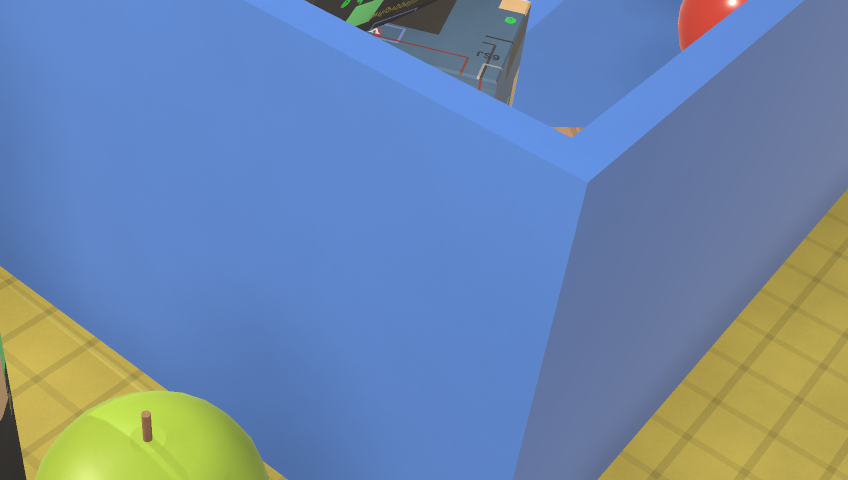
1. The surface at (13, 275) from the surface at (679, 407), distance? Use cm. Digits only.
25.4
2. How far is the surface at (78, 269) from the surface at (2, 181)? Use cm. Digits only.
4.2
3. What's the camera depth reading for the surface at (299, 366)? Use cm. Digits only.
35.2
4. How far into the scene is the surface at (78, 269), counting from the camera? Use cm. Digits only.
41.2
